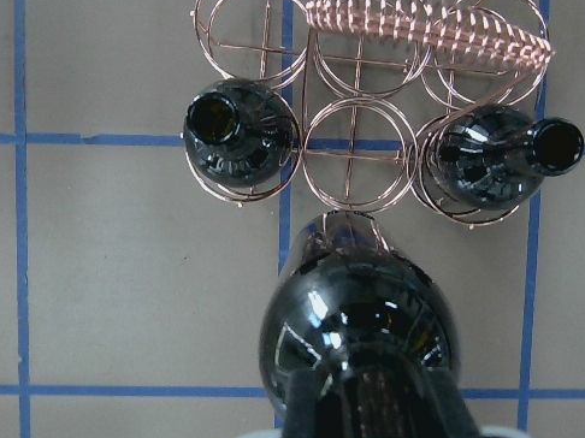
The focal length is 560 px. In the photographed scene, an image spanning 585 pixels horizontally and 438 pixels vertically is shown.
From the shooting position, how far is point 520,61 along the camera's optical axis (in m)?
0.197

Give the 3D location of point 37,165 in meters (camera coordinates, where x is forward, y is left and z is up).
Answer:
(0.531, 0.235, 0.050)

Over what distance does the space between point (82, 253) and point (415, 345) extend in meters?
0.431

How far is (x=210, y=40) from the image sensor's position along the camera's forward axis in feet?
1.657

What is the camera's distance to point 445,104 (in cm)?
50.0

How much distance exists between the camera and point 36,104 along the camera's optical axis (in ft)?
1.718

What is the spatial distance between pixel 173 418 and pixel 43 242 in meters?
0.208

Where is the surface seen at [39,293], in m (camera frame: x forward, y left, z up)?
(0.546, 0.238, -0.069)

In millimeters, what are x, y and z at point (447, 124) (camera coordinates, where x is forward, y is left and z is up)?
(394, -112, 69)

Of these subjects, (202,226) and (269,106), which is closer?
(269,106)

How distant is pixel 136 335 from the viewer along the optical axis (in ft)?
1.797

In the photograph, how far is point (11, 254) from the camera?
0.543 meters

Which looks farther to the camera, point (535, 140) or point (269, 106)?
point (269, 106)

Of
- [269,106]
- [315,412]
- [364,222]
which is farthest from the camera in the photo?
[269,106]

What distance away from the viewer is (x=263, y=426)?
21.81 inches

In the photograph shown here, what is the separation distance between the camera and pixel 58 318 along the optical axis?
1.800ft

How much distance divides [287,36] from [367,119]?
10.6cm

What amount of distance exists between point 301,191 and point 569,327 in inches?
11.53

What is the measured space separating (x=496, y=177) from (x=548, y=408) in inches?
12.75

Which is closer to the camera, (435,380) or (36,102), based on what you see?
(435,380)

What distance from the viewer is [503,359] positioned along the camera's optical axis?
0.535 metres

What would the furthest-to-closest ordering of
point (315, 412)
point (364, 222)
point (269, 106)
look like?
1. point (269, 106)
2. point (364, 222)
3. point (315, 412)

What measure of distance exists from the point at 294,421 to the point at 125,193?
17.15 inches
